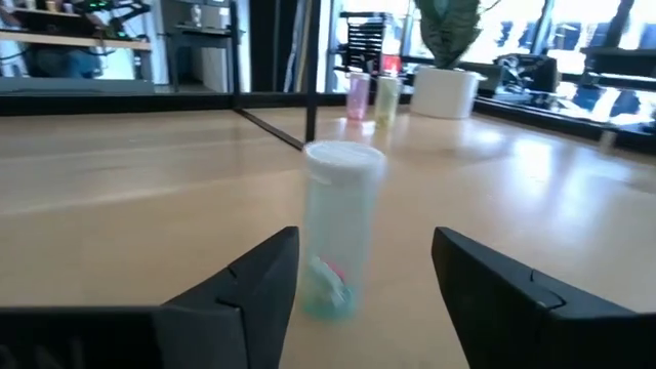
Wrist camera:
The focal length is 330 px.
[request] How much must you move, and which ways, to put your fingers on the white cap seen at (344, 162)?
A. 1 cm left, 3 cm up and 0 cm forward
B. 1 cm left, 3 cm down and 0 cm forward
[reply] A.
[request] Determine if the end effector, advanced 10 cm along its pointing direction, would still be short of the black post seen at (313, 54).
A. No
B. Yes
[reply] B.
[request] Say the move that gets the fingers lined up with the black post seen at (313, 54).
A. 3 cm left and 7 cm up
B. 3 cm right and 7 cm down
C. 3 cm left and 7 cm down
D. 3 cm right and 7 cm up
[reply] A.
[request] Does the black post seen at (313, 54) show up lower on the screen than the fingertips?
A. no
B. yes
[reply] A.
